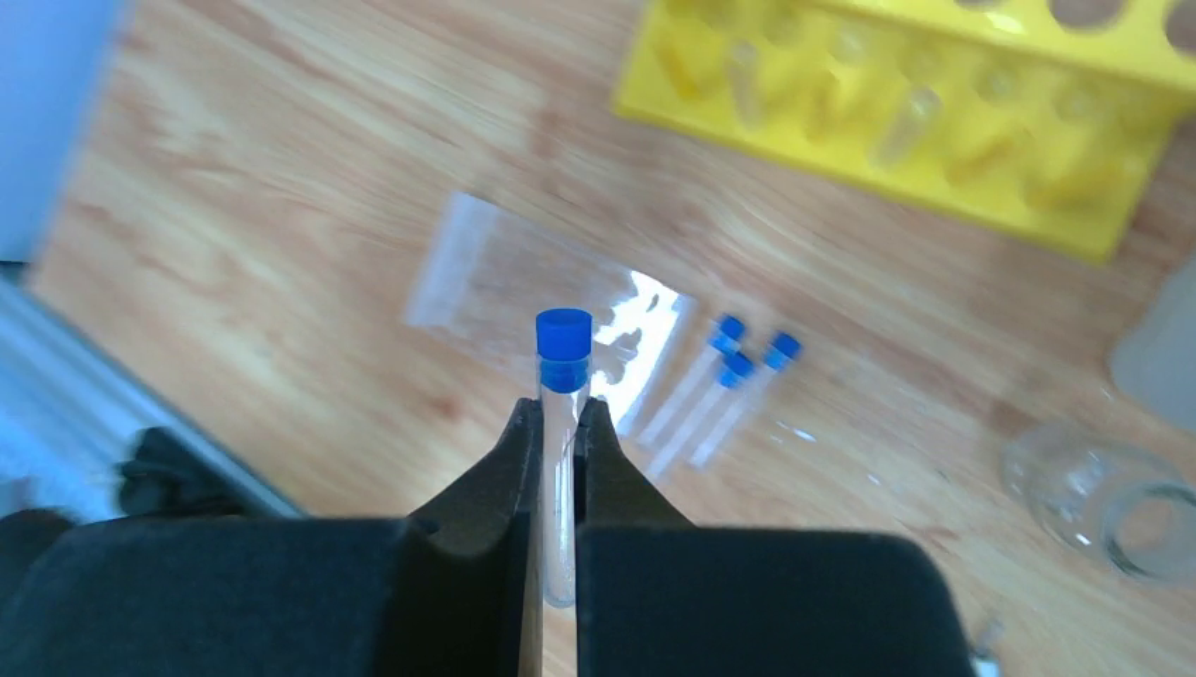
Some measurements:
Which is nearer to the camera, would you say: the blue cap near <562, 323> or the yellow six-hole rack near <995, 113>?
the blue cap
The yellow six-hole rack near <995, 113> is how far from the blue cap near <562, 323>, in centimeters? No need to be exact.
approximately 24 centimeters
